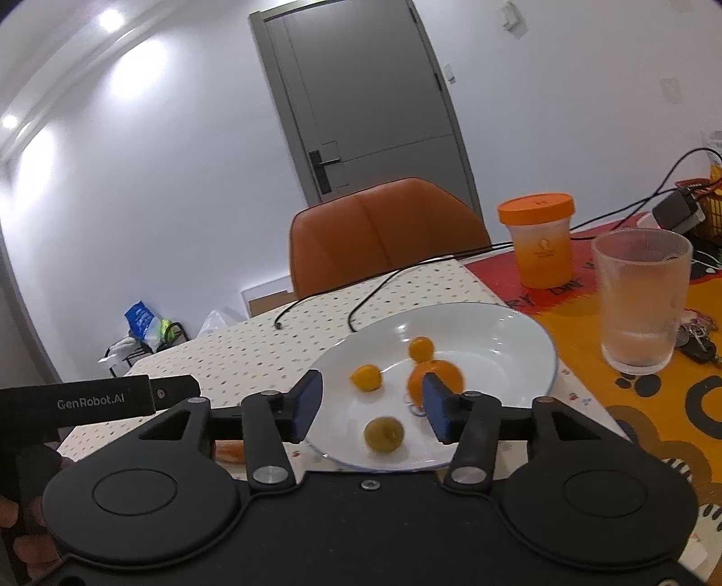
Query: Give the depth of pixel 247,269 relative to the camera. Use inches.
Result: 69.1
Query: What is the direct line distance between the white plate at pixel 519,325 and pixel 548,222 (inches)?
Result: 6.1
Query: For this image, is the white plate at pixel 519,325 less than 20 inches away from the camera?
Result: Yep.
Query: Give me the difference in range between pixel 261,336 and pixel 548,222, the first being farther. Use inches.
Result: 6.7
